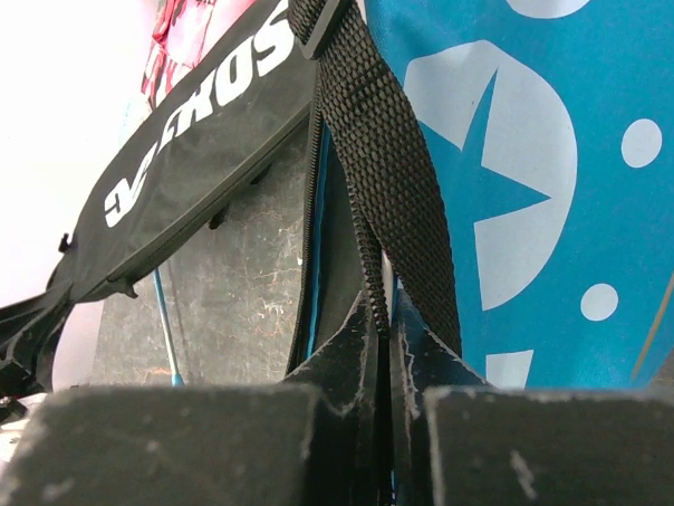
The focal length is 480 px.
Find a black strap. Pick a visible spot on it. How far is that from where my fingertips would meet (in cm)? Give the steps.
Where the fingertips would meet: pixel (386, 298), depth ≈ 15.0 cm
Black strap: pixel (365, 108), depth ≈ 11.0 cm
Forward = object depth - fingertip depth = 11.0 - 15.0 = -4.0 cm
Right of the fingertips ≈ -0.4 cm
Down from the fingertips ≈ -4.8 cm
Distance = sqrt(forward^2 + right^2 + down^2) = sqrt((-4.0)^2 + (-0.4)^2 + (-4.8)^2) = 6.3 cm
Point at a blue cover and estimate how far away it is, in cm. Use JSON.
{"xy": [628, 97], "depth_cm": 22.6}
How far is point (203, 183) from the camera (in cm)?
38.7
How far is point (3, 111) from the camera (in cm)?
70.2
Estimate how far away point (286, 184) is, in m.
0.46
